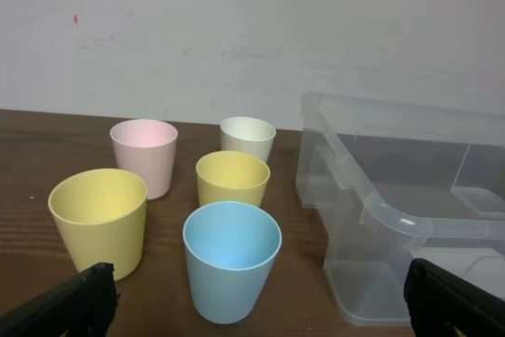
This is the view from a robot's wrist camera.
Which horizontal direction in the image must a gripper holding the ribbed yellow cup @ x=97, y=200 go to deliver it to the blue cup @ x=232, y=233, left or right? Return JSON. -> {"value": "right"}
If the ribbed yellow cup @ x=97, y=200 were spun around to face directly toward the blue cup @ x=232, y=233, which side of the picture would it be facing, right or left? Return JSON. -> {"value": "right"}
